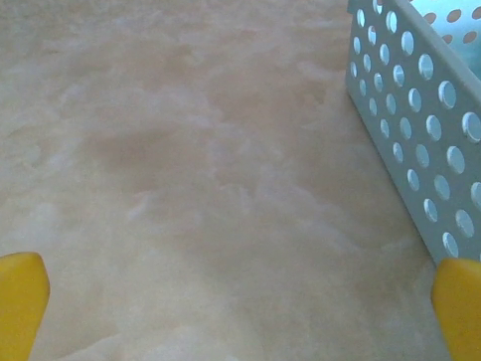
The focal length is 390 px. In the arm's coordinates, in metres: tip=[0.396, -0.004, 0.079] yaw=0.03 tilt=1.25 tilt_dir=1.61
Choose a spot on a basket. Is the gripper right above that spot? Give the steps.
Basket: at (455, 92)
Spot straight below the gripper: (244, 359)
Offset right in the picture: about 0.066 m
Offset up in the picture: about 0.049 m
Picture right, in the arm's axes = (cos(yaw), sin(yaw)) = (cos(0.03), sin(0.03)) = (1.000, 0.030)
Picture up, in the arm's axes = (-sin(yaw), cos(yaw)) = (-0.030, 1.000)
Move = offset right * picture right + offset up * picture up = 0.066 * (1.000, 0.030) + 0.049 * (-0.030, 1.000) = (0.065, 0.051) m
Target = tip + move = (0.396, -0.004) + (0.065, 0.051) = (0.461, 0.047) m
Distance to move = sqrt(0.065^2 + 0.051^2) = 0.083 m
Lined up (within 0.02 m)? 0.083 >= 0.02, so no
